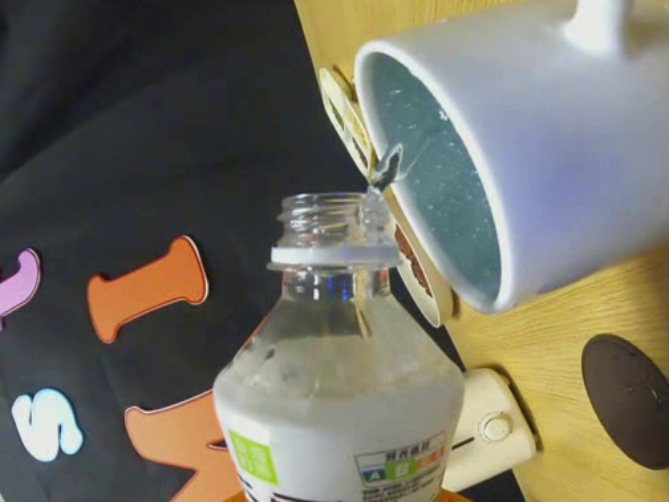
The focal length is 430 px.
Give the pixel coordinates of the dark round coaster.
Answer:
(633,400)

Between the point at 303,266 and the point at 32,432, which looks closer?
the point at 303,266

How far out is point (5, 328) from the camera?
3.009 ft

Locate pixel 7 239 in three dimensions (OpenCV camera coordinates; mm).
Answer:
(-952, -79, 1011)

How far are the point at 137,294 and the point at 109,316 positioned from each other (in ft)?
0.299

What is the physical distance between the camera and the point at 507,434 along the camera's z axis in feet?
1.231

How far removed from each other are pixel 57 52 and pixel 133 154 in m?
0.474

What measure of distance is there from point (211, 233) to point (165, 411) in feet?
1.370

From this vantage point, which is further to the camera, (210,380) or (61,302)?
(61,302)

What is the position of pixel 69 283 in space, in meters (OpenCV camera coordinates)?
(-0.631, 0.067, 0.900)

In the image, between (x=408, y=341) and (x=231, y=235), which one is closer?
(x=408, y=341)

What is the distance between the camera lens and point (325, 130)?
903 mm

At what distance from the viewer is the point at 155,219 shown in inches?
35.58

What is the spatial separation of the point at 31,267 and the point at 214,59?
0.791 m

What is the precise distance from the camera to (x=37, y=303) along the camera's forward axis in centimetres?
90.8

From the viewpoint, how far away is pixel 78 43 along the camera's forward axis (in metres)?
0.915

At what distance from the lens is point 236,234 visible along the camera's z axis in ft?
2.798

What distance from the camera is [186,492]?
68.6cm
